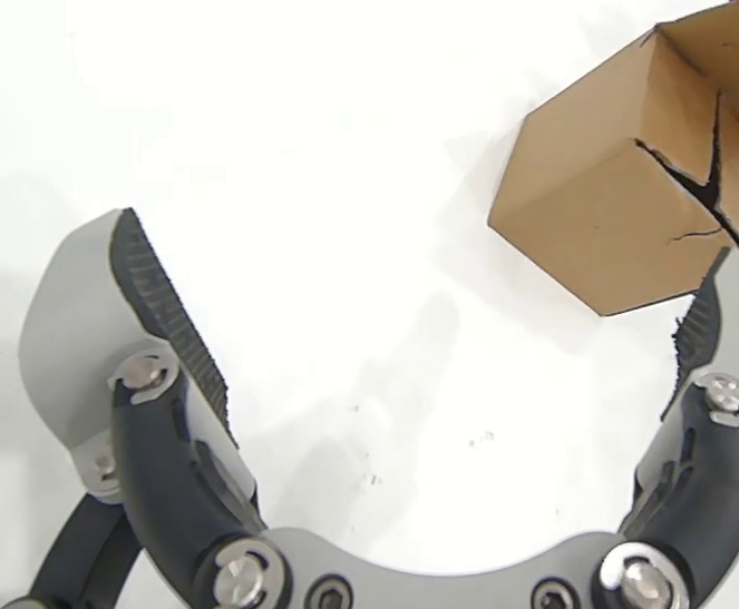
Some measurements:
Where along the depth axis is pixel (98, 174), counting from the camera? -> About 16 cm
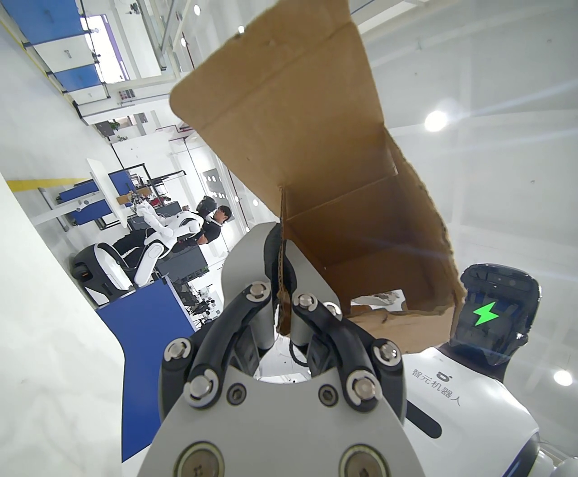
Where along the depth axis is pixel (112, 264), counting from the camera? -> About 197 cm
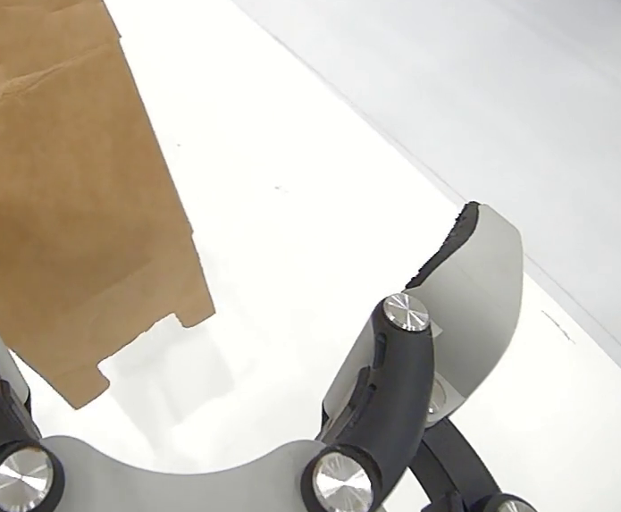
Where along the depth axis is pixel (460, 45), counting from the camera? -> About 153 cm
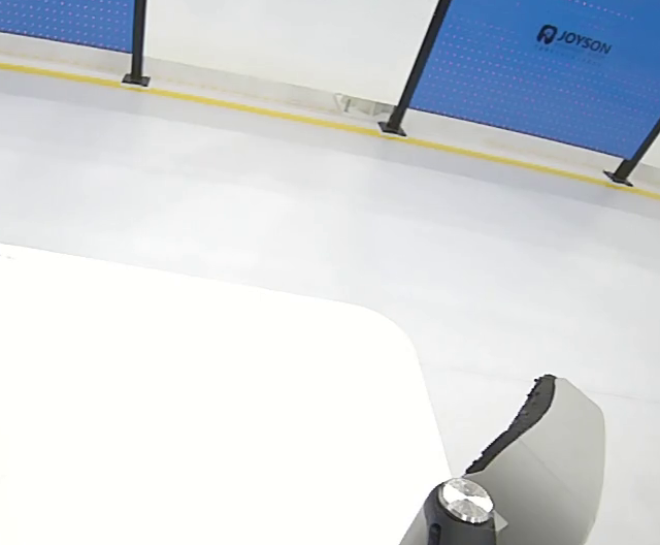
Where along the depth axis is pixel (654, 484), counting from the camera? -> About 141 cm
